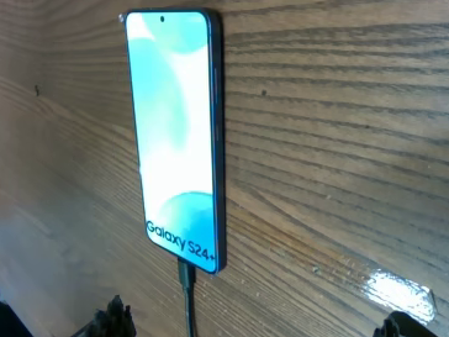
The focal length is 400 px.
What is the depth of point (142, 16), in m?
0.230
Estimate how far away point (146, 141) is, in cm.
26.3
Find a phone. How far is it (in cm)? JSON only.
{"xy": [175, 54], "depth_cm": 22.1}
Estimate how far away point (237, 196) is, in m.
0.233
